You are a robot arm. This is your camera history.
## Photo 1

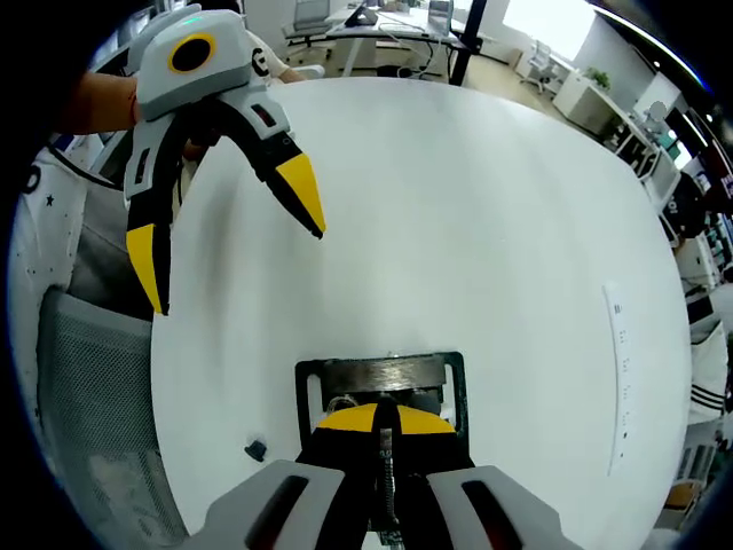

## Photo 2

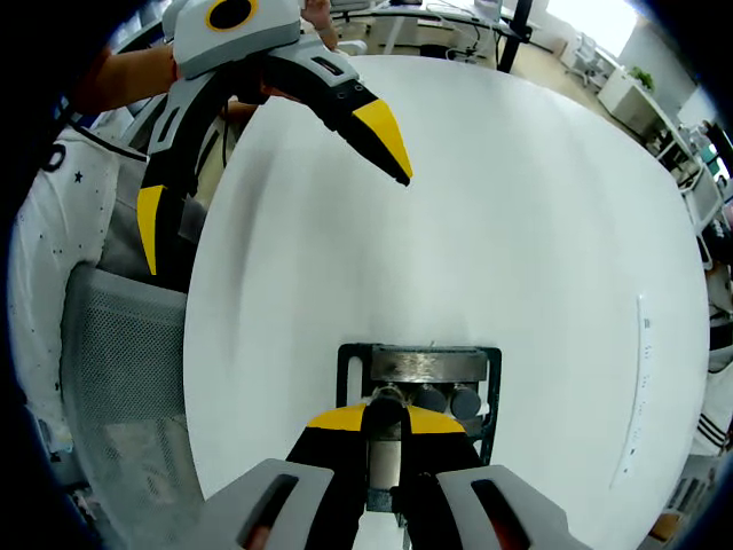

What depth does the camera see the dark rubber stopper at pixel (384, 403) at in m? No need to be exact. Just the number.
0.11
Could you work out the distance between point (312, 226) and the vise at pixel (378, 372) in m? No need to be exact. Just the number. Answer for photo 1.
0.10
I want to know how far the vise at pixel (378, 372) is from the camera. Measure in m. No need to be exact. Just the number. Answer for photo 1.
0.14
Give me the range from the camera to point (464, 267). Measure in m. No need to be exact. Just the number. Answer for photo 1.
0.22
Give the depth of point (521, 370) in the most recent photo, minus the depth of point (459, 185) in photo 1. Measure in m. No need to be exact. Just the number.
-0.07
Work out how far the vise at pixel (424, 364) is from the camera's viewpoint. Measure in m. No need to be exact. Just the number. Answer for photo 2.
0.15
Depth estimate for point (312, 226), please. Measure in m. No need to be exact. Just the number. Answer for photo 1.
0.13
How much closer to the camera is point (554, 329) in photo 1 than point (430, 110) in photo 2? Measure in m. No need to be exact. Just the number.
0.05
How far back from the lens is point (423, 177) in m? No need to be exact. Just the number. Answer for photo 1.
0.26
